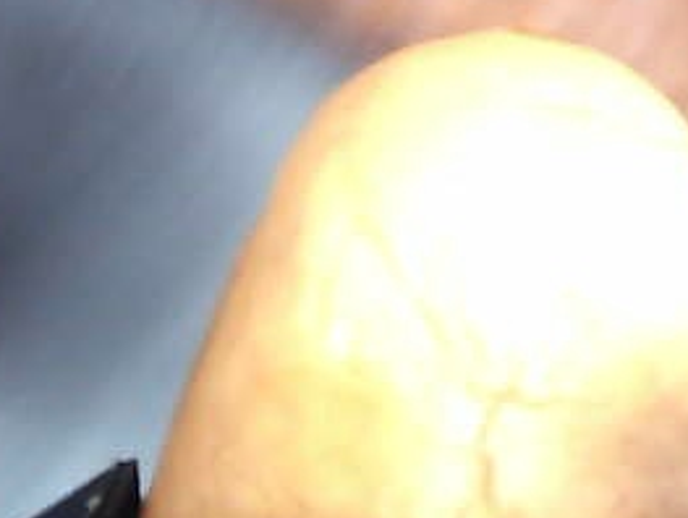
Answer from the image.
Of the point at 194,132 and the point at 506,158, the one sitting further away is the point at 194,132.
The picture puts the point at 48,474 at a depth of 267 mm.
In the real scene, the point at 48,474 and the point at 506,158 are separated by 182 mm, point to point.
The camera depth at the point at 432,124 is 117 mm.
